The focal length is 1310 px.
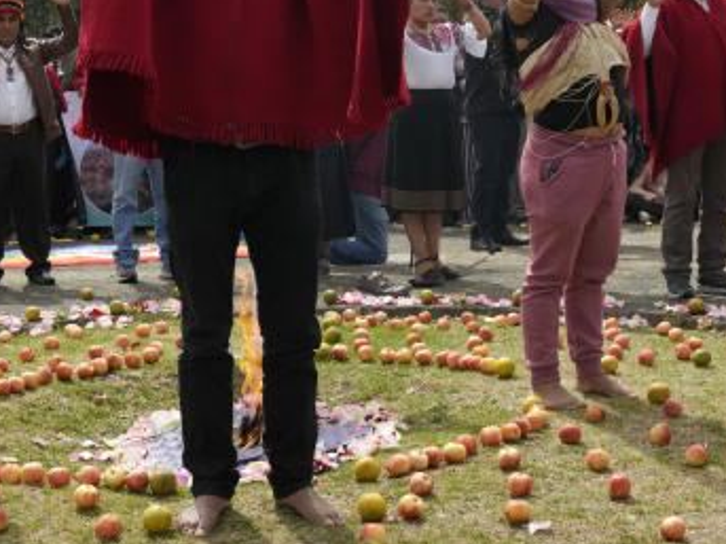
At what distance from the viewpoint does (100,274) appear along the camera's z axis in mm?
12646

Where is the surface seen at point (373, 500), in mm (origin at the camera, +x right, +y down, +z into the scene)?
(43, 848, 5068)

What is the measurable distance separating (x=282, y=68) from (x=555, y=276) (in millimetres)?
2153

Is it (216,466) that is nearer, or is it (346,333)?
(216,466)

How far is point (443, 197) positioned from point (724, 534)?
6863mm

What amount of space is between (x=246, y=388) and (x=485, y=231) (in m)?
6.70

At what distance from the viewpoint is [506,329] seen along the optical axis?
870cm

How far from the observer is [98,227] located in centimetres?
1667

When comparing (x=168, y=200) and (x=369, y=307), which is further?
(x=369, y=307)

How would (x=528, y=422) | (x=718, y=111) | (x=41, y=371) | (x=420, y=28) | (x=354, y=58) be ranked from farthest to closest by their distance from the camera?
(x=420, y=28), (x=718, y=111), (x=41, y=371), (x=528, y=422), (x=354, y=58)

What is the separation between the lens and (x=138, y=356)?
26.4 feet

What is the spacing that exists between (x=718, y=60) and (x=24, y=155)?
5981 mm

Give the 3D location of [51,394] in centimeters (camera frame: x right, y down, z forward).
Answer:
(-170, 66, 737)

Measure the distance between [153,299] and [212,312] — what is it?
597 centimetres

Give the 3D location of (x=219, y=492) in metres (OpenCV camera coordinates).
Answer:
(-0.54, 0.82, 5.11)

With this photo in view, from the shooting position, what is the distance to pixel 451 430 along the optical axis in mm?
6343

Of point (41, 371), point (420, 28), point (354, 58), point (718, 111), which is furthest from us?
point (420, 28)

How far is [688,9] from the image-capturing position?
31.1 feet

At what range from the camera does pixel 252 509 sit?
5.32 metres

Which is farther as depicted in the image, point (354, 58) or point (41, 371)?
point (41, 371)

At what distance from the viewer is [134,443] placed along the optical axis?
6.49m

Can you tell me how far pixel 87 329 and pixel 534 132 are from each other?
13.7 ft

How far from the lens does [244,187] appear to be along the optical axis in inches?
190
